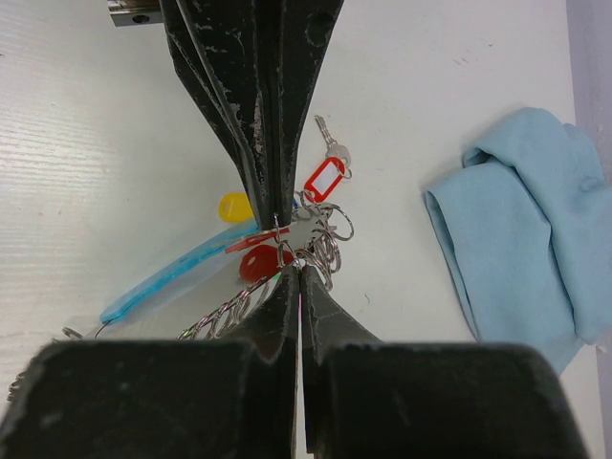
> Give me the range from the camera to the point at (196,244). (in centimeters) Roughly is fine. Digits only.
27
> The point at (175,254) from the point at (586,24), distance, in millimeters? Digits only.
673
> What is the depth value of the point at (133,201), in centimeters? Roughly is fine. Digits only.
25
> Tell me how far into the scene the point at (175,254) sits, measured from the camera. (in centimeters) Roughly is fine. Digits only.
26
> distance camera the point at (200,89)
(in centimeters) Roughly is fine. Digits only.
15
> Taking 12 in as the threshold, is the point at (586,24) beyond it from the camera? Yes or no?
Yes
